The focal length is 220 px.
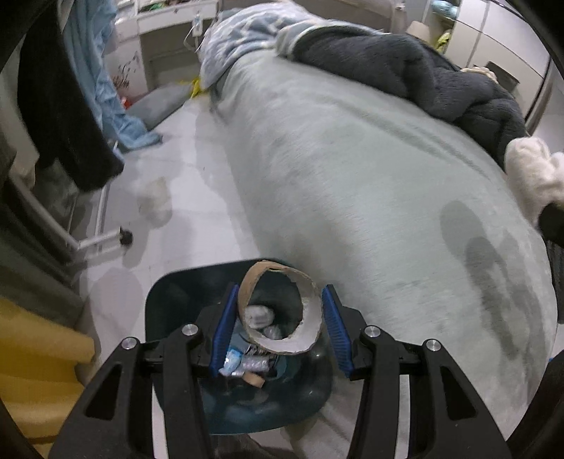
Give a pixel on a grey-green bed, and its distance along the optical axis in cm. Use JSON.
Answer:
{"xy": [370, 184], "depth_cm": 18.0}

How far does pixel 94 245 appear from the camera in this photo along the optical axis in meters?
0.503

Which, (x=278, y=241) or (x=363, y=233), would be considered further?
(x=278, y=241)

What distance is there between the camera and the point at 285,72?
31.9 cm

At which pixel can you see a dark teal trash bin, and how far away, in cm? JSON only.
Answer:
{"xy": [169, 300], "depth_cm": 28.4}

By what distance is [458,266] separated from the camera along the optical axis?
0.129 metres

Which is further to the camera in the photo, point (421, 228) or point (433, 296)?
point (421, 228)

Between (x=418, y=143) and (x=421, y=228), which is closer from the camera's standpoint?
(x=421, y=228)

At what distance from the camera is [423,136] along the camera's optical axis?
8.82 inches

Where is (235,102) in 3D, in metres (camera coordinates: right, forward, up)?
(-0.110, 0.458, 0.326)

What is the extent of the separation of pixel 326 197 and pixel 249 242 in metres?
0.446

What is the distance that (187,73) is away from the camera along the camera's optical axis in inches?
47.25

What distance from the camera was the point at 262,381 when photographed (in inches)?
15.87

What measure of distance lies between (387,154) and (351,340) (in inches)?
7.53

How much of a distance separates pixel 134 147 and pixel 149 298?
2.975 ft

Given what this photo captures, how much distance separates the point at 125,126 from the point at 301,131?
1043 mm

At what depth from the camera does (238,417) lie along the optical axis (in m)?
0.329

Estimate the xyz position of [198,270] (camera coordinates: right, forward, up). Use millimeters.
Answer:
(-111, 278, -51)

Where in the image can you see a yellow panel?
(31, 367)

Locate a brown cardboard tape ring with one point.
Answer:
(312,320)

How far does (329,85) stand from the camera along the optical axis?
282 millimetres
